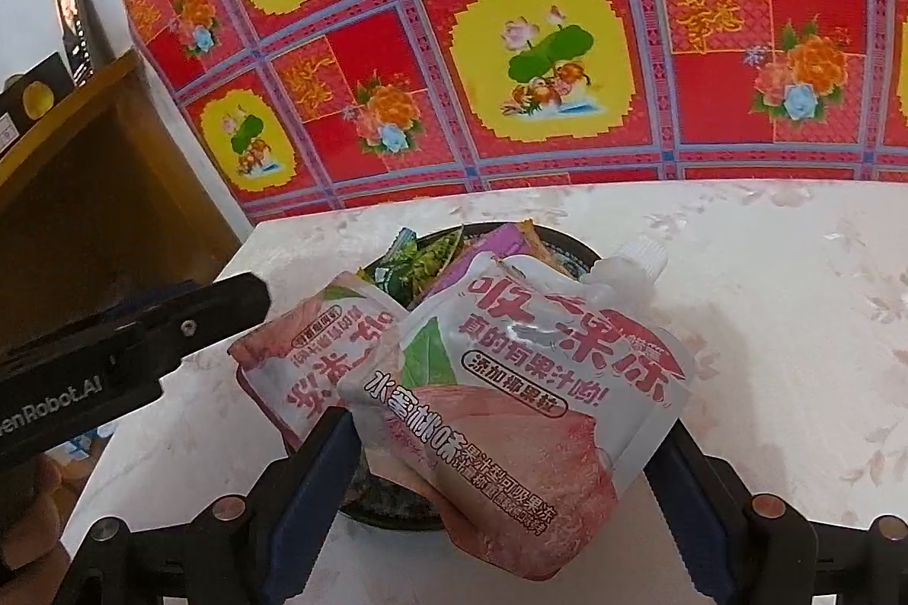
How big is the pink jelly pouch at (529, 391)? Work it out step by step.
Actual span ≈ 6.0 cm
Endpoints: (430, 498), (603, 313)
Apparent span = √((603 - 430)² + (498 - 313)²) = 253 px
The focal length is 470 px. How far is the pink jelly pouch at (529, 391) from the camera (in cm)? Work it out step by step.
Distance from the camera = focal length × actual span / apparent span = 470 × 6.0 / 253 = 11.1 cm
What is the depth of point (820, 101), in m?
0.228
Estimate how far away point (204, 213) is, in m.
0.462
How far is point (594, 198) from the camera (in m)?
0.292
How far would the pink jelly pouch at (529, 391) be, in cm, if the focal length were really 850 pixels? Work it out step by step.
Distance from the camera = focal length × actual span / apparent span = 850 × 6.0 / 253 = 20.2 cm
